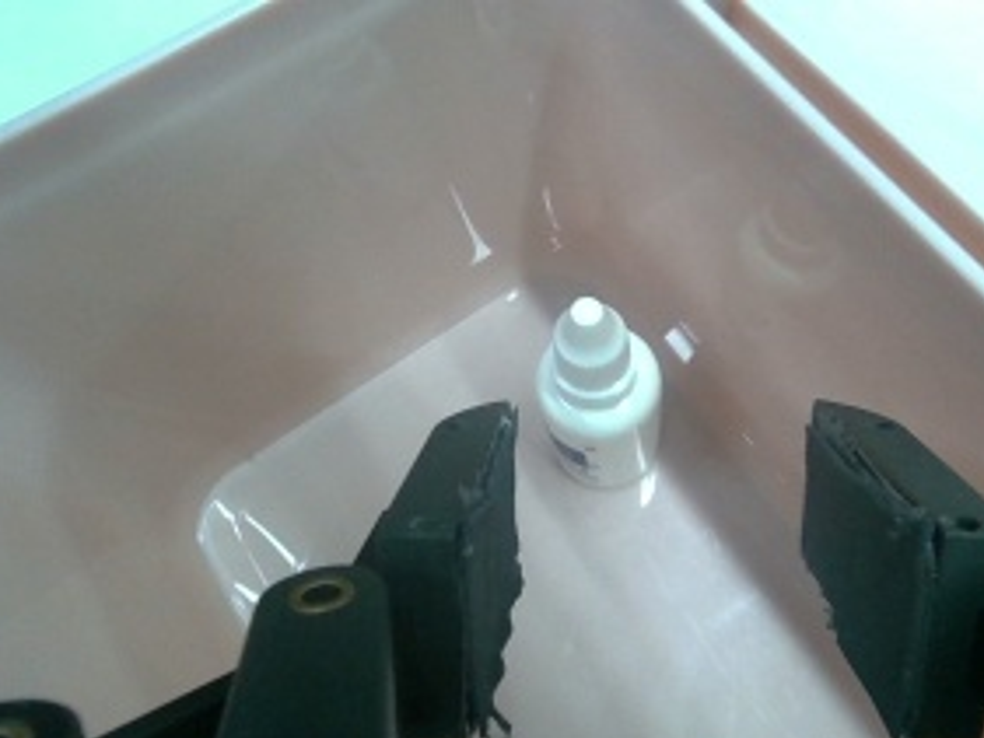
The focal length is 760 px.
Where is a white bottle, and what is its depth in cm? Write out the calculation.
Pixel: (597, 372)
Endpoints: (537, 391), (660, 391)
Size in the image = 660 - 537 = 123 px
Actual size: about 2.9 cm
Depth = focal length * actual size / size in the image = 760 * 2.9 / 123 = 17.9 cm
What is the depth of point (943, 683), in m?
0.075
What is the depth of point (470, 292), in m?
0.234
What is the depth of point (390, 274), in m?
0.204
